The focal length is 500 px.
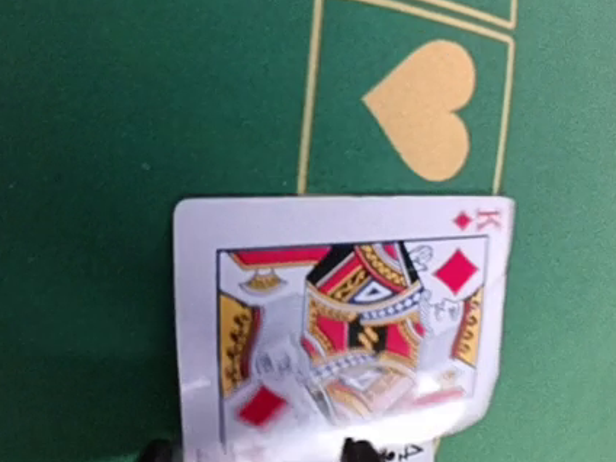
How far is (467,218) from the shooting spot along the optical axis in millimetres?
115

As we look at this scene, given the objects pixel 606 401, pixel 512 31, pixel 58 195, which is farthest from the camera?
pixel 606 401

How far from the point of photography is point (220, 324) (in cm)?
9.5

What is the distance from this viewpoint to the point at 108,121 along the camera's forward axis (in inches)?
3.10

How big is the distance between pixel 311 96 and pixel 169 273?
0.142 ft

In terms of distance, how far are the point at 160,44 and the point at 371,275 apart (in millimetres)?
64

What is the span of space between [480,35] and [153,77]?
75 mm

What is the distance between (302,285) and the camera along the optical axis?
10.1cm

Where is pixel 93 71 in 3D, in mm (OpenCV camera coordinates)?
(-36, -27, 75)

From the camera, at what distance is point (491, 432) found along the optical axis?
148mm

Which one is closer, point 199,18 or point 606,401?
point 199,18

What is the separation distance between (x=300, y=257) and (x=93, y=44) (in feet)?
0.18

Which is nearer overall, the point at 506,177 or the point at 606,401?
the point at 506,177

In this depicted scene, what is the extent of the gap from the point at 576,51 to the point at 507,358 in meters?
0.09

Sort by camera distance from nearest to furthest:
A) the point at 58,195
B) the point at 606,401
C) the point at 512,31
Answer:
the point at 58,195 < the point at 512,31 < the point at 606,401

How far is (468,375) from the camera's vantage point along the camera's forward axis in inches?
5.18

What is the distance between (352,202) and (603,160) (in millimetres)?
94

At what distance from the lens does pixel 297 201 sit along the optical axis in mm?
96

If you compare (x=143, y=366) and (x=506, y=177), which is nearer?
(x=143, y=366)

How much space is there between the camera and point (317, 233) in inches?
3.92

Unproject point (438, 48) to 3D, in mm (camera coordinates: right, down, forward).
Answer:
(29, -40, 102)

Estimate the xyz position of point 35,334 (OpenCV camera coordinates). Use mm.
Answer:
(-51, 20, 82)

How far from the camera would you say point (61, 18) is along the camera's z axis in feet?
0.23
